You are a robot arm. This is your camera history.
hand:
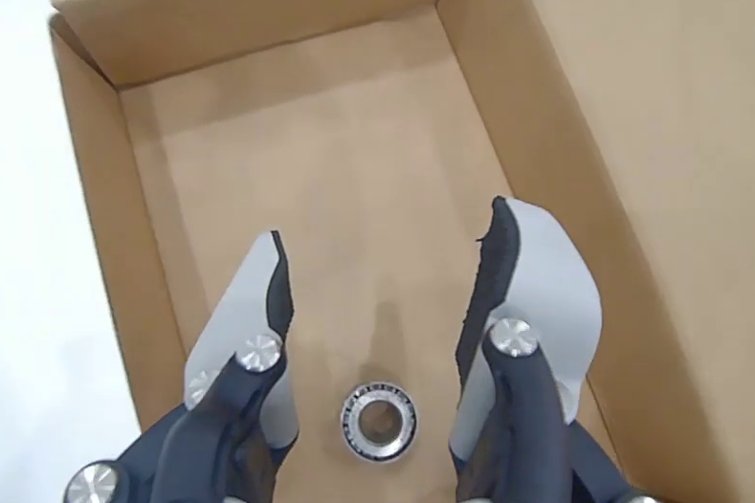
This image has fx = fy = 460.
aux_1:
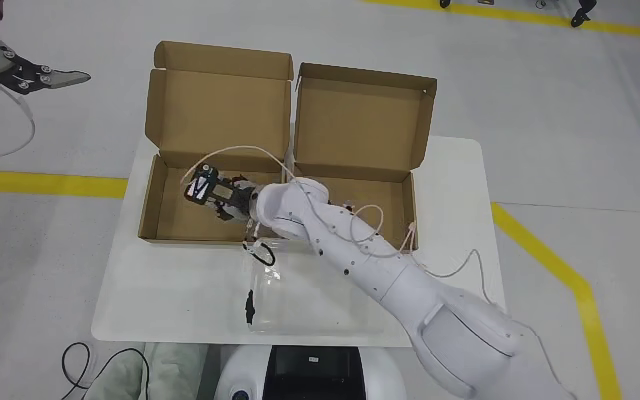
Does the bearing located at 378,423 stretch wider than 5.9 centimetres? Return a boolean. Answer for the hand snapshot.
false
